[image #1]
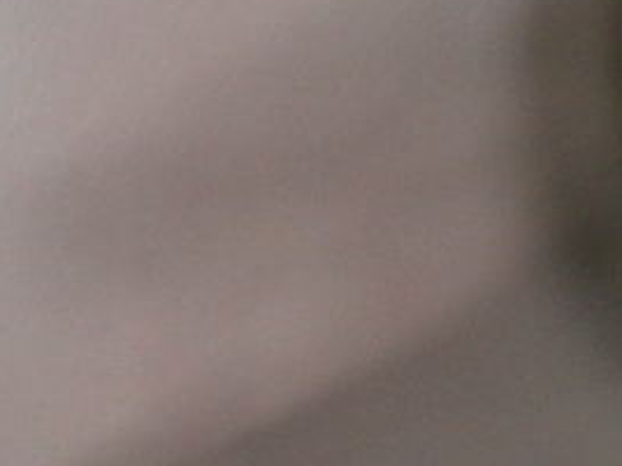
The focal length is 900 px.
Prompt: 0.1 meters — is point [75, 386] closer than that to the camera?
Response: No

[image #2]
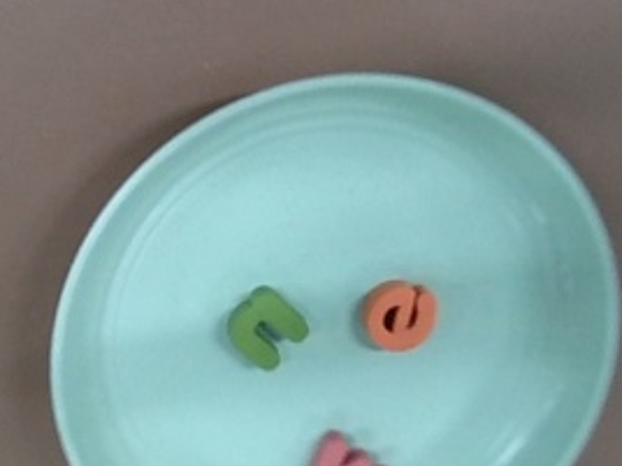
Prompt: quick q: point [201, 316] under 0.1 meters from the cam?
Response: No

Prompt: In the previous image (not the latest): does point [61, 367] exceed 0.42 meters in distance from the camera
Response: No

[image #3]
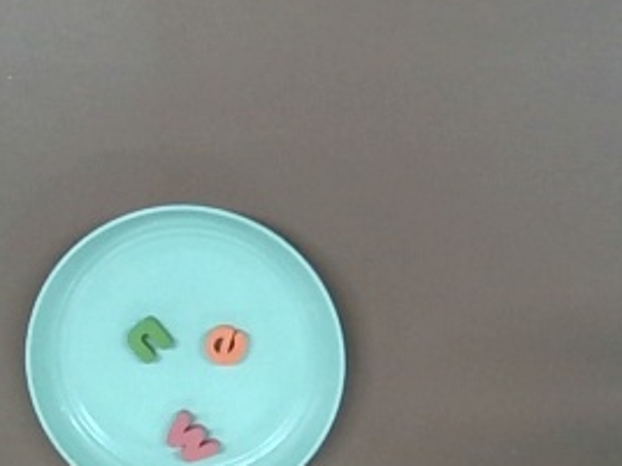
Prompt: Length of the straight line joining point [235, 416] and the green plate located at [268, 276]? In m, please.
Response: Close to 0.094 meters.

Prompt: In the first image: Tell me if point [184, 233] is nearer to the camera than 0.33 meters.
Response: Yes

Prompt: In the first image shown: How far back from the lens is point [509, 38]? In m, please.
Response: About 0.201 meters.

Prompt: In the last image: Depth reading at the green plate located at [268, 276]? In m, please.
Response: It's roughly 0.565 meters from the lens.

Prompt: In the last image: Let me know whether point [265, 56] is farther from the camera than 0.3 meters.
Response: Yes

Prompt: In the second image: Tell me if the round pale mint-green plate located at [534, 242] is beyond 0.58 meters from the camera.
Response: No

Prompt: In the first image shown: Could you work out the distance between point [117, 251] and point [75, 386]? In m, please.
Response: I get 0.032 meters.

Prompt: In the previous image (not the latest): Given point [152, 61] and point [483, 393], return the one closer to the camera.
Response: Point [152, 61] is nearer the lens.

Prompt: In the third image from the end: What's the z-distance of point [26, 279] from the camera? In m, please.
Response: Roughly 0.191 meters.

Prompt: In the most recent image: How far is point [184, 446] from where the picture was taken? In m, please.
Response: That's 0.576 meters.

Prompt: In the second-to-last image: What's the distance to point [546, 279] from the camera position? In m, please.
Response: Looks like 0.334 meters.

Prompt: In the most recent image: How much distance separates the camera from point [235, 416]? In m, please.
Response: Depth: 0.577 meters.

